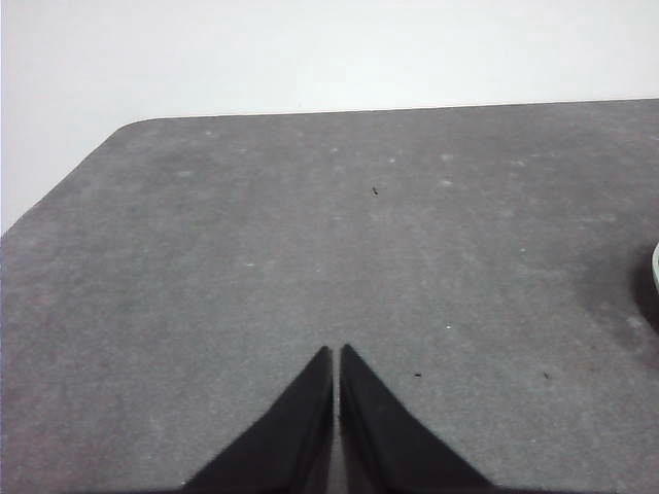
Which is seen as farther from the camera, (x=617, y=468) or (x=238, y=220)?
(x=238, y=220)

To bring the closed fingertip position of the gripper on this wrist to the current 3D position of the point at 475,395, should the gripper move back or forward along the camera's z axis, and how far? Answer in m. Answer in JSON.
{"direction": "forward", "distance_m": 0.134}

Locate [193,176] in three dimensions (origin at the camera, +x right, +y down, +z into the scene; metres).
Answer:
(-0.160, -0.079, 0.521)

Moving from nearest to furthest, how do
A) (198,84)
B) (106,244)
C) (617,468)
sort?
(617,468) < (106,244) < (198,84)

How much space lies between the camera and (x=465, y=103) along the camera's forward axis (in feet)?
2.32

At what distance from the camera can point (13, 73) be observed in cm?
65.5

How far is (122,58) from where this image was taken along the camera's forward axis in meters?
0.65

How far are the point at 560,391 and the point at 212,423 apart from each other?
18.9 centimetres

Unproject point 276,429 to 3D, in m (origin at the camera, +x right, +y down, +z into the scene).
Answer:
(-0.011, 0.032, 0.082)

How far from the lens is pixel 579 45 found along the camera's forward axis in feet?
2.20

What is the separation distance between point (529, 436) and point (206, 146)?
0.50 meters

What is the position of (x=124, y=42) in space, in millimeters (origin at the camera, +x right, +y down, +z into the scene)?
(-292, -281, 643)

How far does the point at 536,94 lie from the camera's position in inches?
27.78

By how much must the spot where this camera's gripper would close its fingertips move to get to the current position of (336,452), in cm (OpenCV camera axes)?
(-0.1, 7.2, 10.9)

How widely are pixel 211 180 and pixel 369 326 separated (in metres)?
0.28

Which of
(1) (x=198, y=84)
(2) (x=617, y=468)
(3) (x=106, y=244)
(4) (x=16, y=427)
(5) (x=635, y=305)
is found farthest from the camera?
(1) (x=198, y=84)

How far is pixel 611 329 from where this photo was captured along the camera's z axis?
29.8cm

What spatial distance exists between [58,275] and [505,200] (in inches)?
15.53

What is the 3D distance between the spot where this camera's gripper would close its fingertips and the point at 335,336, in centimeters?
18.0

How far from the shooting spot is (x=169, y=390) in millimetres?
268

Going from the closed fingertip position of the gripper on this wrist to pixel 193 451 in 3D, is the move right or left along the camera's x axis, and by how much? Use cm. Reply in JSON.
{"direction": "left", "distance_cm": 7.3}

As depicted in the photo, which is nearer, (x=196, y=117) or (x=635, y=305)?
(x=635, y=305)

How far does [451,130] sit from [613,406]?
445mm

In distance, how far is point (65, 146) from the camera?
0.71 meters

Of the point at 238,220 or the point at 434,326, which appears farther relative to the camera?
the point at 238,220

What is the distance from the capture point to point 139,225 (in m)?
0.43

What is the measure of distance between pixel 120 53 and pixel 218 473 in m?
0.71
